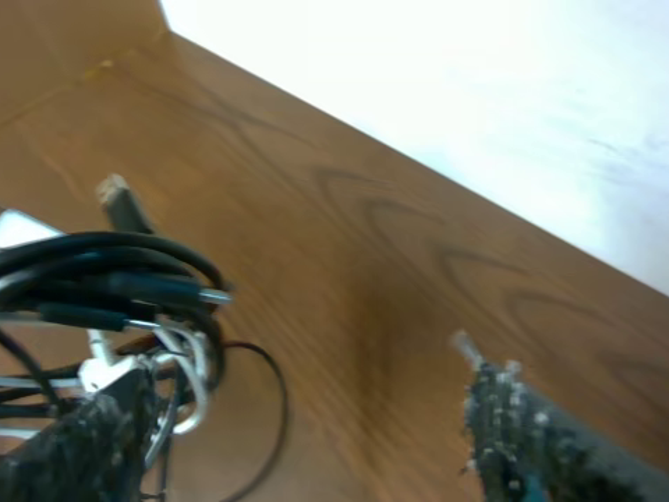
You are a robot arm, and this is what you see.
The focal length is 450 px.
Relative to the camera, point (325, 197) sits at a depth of 605 mm.
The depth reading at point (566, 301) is 498 mm.
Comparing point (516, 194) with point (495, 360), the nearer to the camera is point (495, 360).
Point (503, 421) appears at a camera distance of 79 mm.
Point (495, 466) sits 78 mm from the camera.
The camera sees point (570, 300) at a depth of 499 mm.
